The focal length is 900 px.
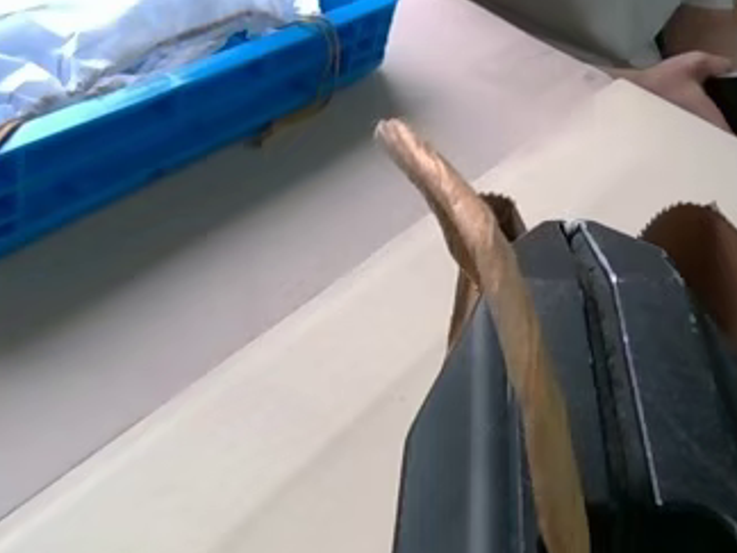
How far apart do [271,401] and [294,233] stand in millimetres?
114

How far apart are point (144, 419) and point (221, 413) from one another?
0.029 m

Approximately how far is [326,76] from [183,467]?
280 mm

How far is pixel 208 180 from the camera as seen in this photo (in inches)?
19.00

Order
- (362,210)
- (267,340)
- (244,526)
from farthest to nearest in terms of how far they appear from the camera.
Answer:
(362,210) > (267,340) > (244,526)

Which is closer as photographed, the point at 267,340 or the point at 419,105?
the point at 267,340

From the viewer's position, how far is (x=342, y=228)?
0.473m

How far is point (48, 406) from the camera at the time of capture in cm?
35.1

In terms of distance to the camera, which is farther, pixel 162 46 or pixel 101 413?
pixel 162 46

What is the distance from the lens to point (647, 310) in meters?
0.070

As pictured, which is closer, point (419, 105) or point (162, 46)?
point (162, 46)

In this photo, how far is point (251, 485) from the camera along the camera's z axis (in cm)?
34.0

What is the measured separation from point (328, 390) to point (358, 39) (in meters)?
0.257

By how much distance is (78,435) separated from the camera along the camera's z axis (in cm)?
34.3

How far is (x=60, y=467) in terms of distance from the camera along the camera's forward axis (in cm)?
33.0

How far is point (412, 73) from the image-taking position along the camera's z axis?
2.058ft

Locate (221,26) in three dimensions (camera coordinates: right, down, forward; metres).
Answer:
(-0.077, -0.134, 0.485)

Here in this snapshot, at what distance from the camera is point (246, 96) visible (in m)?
0.491

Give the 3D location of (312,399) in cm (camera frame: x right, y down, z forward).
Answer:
(-2.1, 5.0, 37.9)

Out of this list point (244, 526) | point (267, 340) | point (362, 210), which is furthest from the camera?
point (362, 210)

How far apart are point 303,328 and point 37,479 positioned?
0.416 ft

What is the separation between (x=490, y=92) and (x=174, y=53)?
10.10 inches

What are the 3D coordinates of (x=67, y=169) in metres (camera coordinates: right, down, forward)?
(-0.129, -0.047, 0.407)
